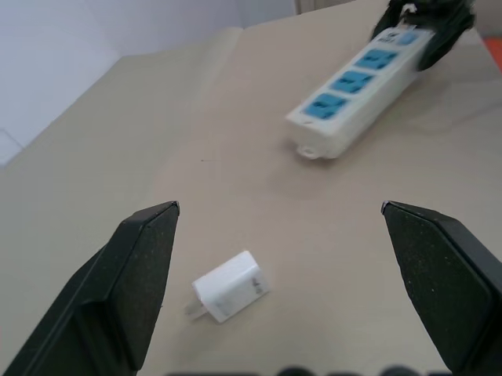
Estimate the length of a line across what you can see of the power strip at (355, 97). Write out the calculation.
Actual size ~ 17.0 cm
Opposite edges: (297, 149), (430, 31)
Size in pixels = sqrt((430 - 297)**2 + (149 - 31)**2) = 178 px
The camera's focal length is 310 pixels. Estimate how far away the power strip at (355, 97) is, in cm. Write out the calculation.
Depth = focal length * actual size / size in pixels = 310 * 17.0 / 178 = 29.6 cm
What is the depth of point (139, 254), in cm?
7.0
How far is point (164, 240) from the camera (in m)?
0.090
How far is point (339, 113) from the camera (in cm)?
28.3
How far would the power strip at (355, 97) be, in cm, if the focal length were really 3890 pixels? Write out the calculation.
Depth = focal length * actual size / size in pixels = 3890 * 17.0 / 178 = 371.5 cm
